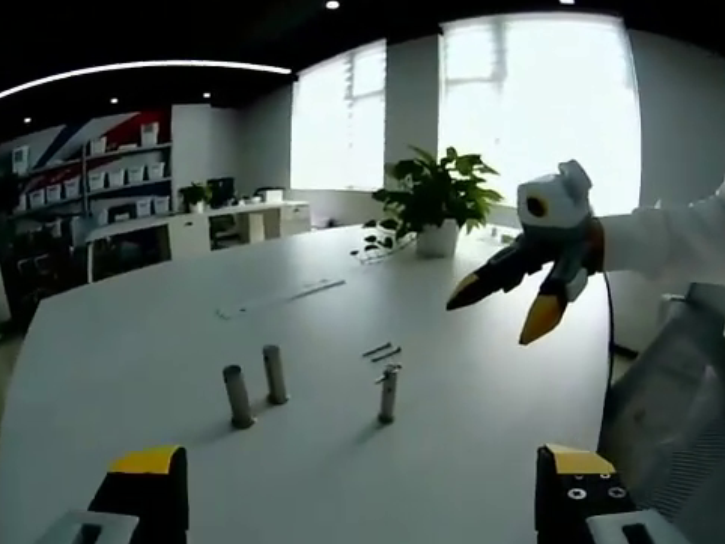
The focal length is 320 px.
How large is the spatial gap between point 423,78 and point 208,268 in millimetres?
2771

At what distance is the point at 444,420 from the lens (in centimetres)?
30.0

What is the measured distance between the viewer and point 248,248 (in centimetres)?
111.3

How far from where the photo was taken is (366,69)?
10.455ft

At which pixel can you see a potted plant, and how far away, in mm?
(433, 194), 952 mm

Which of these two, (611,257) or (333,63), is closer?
(611,257)

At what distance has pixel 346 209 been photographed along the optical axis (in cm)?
380.5

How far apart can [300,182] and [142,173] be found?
8.994 ft

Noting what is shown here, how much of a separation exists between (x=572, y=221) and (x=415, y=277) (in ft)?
1.77

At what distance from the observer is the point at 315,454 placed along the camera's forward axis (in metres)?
0.25

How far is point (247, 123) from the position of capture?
5.15 metres

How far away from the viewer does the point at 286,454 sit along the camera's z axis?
9.79 inches

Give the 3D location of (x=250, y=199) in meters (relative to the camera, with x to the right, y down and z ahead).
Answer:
(-1.456, -0.989, 3.912)

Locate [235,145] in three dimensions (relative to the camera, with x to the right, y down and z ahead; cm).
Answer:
(-238.1, -249.6, 537.0)

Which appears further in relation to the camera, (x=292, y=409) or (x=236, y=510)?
(x=292, y=409)

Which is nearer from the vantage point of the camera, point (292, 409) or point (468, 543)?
point (468, 543)

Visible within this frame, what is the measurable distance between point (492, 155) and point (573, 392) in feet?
8.20

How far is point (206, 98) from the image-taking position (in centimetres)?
473.3
